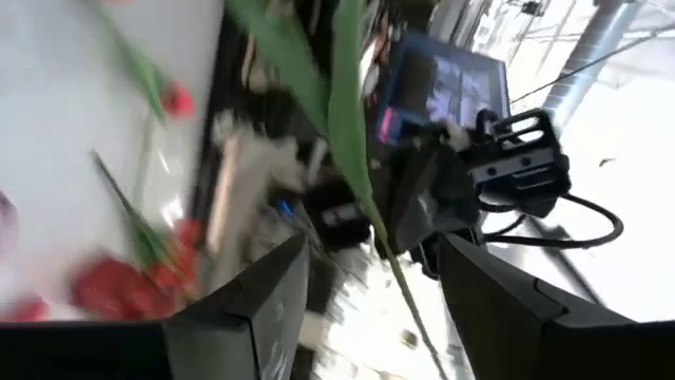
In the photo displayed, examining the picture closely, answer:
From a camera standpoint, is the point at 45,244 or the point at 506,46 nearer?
the point at 45,244

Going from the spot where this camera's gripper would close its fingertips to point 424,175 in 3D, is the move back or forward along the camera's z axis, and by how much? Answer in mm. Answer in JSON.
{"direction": "forward", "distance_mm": 109}

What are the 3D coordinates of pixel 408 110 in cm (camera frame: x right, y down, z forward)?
(19.0, -23.1, 97.0)

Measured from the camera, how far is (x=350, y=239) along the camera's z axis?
0.292m

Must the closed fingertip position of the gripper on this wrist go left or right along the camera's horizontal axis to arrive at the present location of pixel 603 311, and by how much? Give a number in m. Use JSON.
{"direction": "right", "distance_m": 0.037}

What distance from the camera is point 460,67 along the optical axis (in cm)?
113.0

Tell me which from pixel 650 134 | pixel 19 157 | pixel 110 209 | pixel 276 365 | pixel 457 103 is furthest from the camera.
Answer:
pixel 650 134

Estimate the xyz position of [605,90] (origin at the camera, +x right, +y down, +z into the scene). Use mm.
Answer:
(2077, -798, 2650)

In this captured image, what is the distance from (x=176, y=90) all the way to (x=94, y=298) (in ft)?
0.908

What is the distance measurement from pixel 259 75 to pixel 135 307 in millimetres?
386

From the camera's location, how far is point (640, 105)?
2.395 metres

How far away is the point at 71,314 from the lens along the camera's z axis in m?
0.408

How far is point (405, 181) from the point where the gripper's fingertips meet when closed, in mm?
112

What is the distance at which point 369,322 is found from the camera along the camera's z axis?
4624 mm

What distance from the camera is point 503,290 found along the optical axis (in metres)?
0.070

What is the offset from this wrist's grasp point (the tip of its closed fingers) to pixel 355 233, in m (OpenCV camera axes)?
(0.001, 0.018, 0.183)

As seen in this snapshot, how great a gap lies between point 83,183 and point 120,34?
159 mm

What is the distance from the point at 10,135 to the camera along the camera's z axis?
0.263m

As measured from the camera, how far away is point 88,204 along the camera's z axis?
376mm

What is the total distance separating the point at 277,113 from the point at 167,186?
0.693 ft

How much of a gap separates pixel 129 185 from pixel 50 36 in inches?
8.26

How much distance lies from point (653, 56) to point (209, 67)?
3.113 metres

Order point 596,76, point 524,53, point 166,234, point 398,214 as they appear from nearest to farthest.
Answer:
point 398,214 → point 166,234 → point 596,76 → point 524,53

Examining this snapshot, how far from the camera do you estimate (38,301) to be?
34.0cm

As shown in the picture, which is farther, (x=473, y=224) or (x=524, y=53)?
(x=524, y=53)

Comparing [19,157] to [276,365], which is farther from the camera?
[19,157]

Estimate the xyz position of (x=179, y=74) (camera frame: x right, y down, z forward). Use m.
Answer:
(-0.226, -0.163, 0.470)
